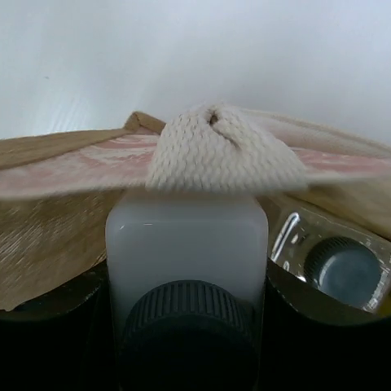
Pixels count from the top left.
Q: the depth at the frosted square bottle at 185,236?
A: Looks like 0.086 m.
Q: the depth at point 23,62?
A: Looks like 0.324 m.
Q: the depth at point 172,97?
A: Looks like 0.326 m.
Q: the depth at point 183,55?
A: Looks like 0.319 m.
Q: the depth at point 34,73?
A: Looks like 0.325 m.
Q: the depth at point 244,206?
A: Looks like 0.090 m.
